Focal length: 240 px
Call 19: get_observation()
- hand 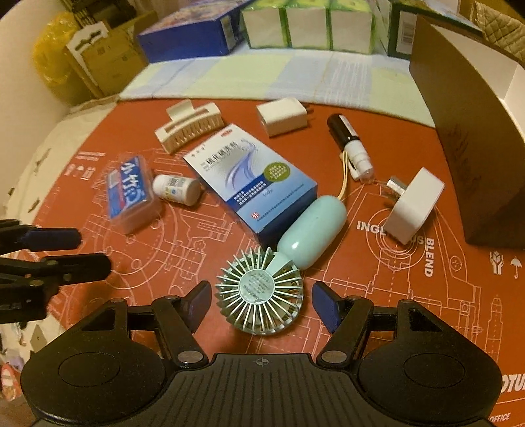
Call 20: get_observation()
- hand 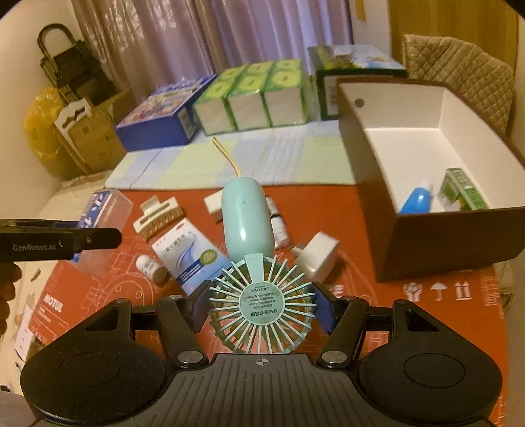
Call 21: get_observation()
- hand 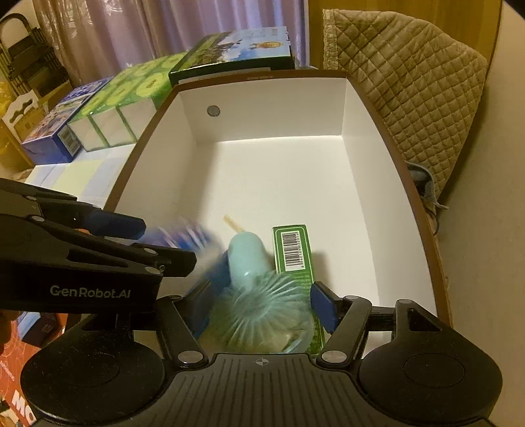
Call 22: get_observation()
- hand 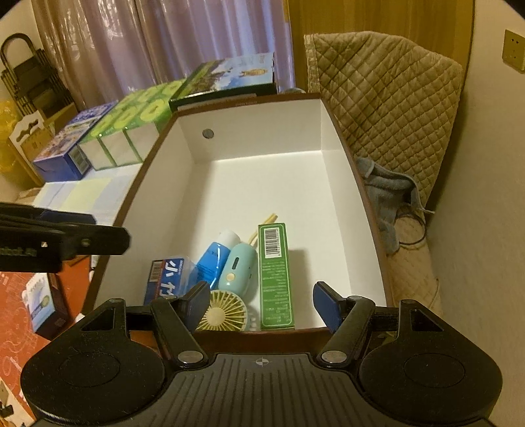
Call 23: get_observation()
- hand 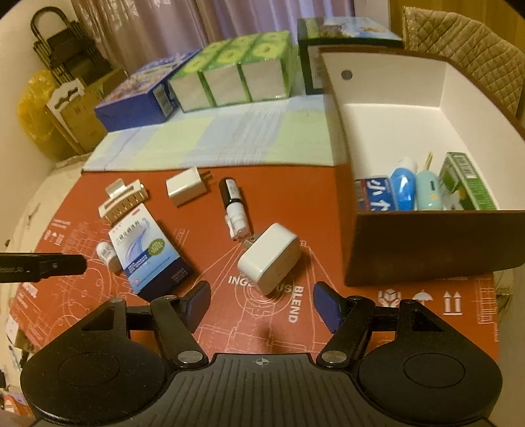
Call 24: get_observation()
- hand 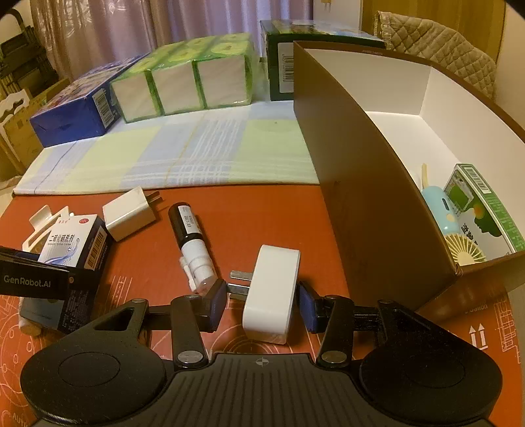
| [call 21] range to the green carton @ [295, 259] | 19.9cm. |
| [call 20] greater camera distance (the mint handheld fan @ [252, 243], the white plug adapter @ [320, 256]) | The white plug adapter. |
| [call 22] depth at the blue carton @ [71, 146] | 46.2cm. |
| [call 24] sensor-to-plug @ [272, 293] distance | 12.2cm. |
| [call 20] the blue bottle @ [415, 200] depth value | 28.8cm. |
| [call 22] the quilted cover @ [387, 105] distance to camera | 49.5cm. |
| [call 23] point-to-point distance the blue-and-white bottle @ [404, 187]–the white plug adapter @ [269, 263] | 17.6cm. |
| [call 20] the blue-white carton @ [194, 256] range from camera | 29.1cm. |
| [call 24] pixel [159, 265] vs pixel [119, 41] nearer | Pixel [159, 265]. |
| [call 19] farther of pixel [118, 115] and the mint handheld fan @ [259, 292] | Pixel [118, 115]. |
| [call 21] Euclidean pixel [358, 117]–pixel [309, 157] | 10.2cm. |
